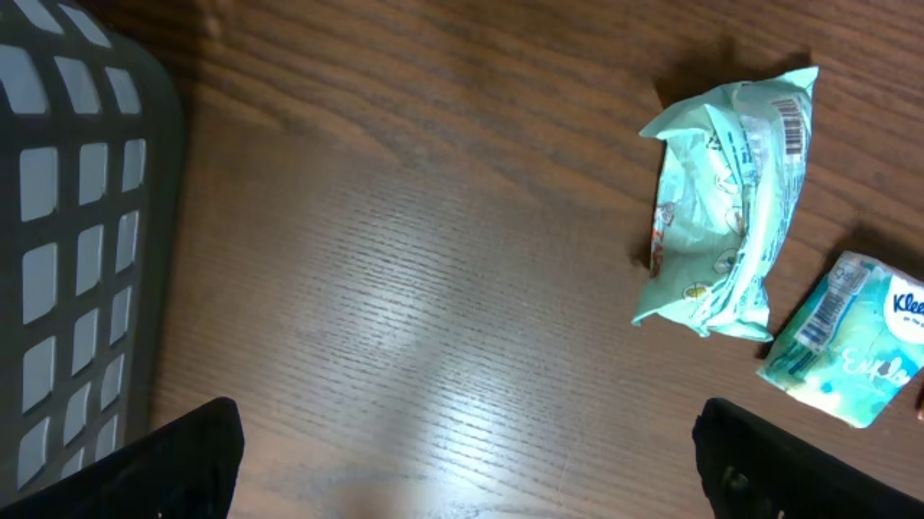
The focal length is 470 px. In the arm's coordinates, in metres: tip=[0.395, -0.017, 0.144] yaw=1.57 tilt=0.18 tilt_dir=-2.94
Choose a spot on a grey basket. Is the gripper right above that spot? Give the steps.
Grey basket: pixel (91, 117)
Spot straight below the gripper: (475, 244)
Gap right in the image ≈ -0.131 m
Gap up in the image ≈ 0.061 m
Image right, in the arm's axes = (cos(yaw), sin(yaw)) = (cos(1.57), sin(1.57)) = (0.001, 1.000)
Image up, in the arm's axes = (-sin(yaw), cos(yaw)) = (-1.000, 0.001)
Move = gap right · image right + gap up · image up = -0.131 · (0.001, 1.000) + 0.061 · (-1.000, 0.001) = (-0.061, -0.131) m
New position = tip + move = (0.395, -0.017) + (-0.061, -0.131) = (0.334, -0.148) m
Length of the move = √((-0.061)² + (-0.131)²) = 0.145 m
Lined up (within 0.02 m)? 0.145 ≥ 0.02, so no
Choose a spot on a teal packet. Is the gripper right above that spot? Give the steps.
Teal packet: pixel (737, 131)
Spot straight below the gripper: (475, 244)
Gap right in the image ≈ 0.102 m
Gap up in the image ≈ 0.058 m
Image right, in the arm's axes = (cos(yaw), sin(yaw)) = (cos(1.57), sin(1.57)) = (0.001, 1.000)
Image up, in the arm's axes = (-sin(yaw), cos(yaw)) = (-1.000, 0.001)
Move = gap right · image right + gap up · image up = 0.102 · (0.001, 1.000) + 0.058 · (-1.000, 0.001) = (-0.058, 0.102) m
New position = tip + move = (0.395, -0.017) + (-0.058, 0.102) = (0.337, 0.085) m
Length of the move = √((-0.058)² + 0.102²) = 0.117 m
Lined up (within 0.02 m)? 0.117 ≥ 0.02, so no
